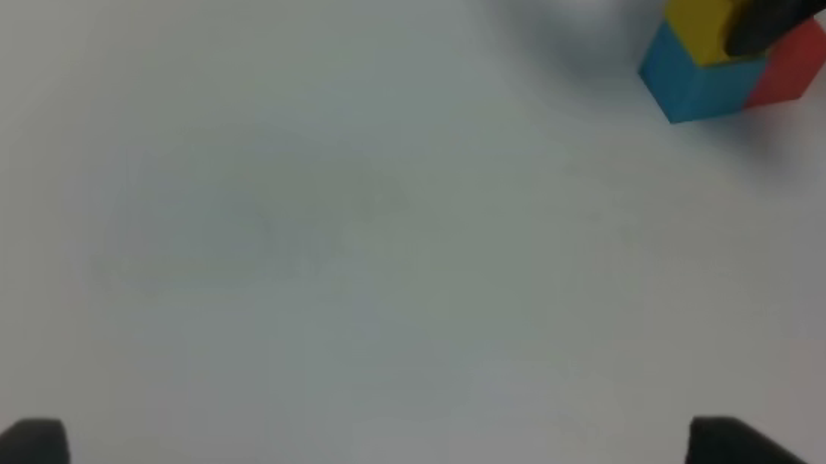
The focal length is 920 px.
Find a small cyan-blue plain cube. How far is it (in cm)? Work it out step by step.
Position in the image: (688, 90)
Edges: (642, 62), (746, 100)
Span in pixels = √((746 - 642)² + (100 - 62)²) = 111 px
Real span ≈ 5.4 cm
Depth = focal length · real span / span in pixels = 920 · 5.4 / 111 = 44.8 cm
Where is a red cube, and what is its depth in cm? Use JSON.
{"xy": [799, 55], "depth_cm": 45.2}
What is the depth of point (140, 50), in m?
0.45
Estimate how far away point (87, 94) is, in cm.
43.2
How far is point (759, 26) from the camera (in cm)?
39.8
